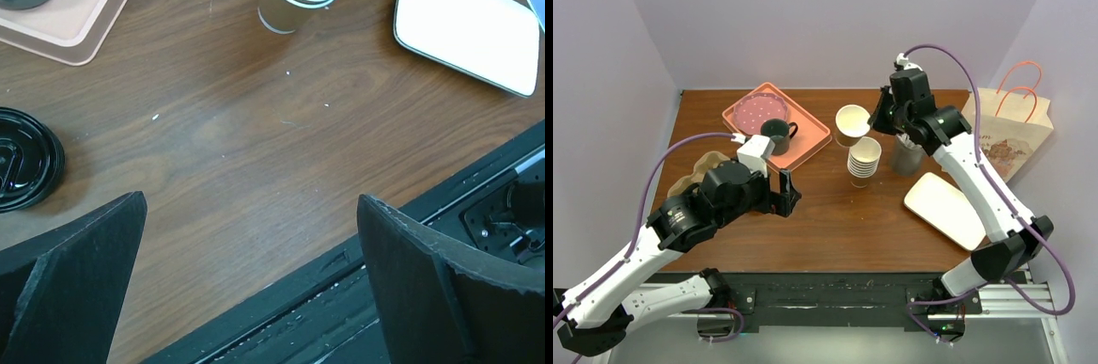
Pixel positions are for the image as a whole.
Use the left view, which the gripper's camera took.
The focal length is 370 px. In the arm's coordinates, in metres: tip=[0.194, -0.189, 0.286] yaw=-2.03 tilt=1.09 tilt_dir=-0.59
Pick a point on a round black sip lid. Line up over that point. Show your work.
Round black sip lid: at (5, 159)
Going straight down, the gripper lands at: (197, 217)
Error right in the picture: about -0.173 m
Error up in the picture: about 0.046 m
Picture right, in the arm's axes = (cos(yaw), sin(yaw)) = (cos(-2.03), sin(-2.03)) = (-0.443, -0.896)
Picture up, in the arm's axes = (-sin(yaw), cos(yaw)) = (0.896, -0.443)
Move = error right * picture right + error up * picture up = -0.173 * (-0.443, -0.896) + 0.046 * (0.896, -0.443) = (0.118, 0.135) m
New position = tip + move = (0.194, -0.189) + (0.118, 0.135) = (0.312, -0.054) m
Length of the move = sqrt(0.118^2 + 0.135^2) = 0.179 m
Lined up before the move (within 0.02 m)? 0.179 >= 0.02, so no
